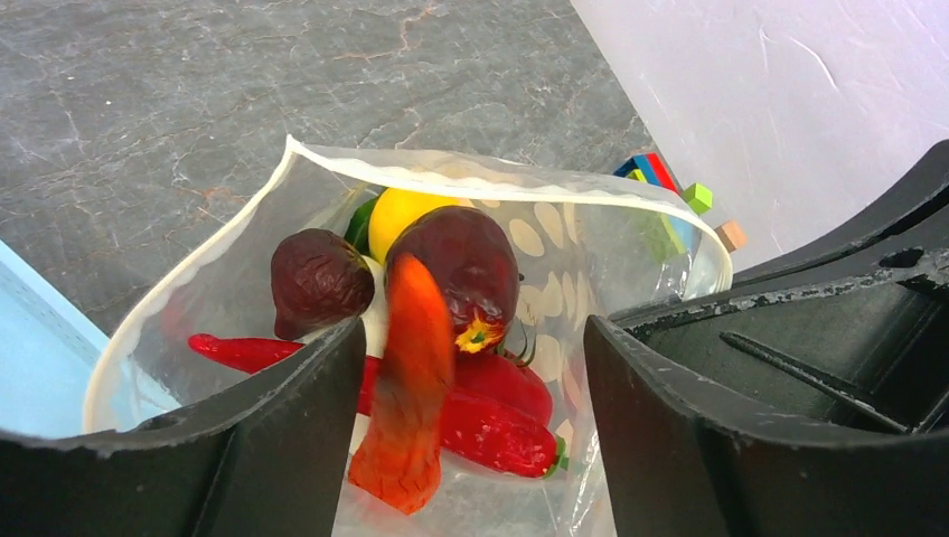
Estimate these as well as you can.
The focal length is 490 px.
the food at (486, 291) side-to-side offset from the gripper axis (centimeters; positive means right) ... 0.4
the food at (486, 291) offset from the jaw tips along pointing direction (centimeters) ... 6.0
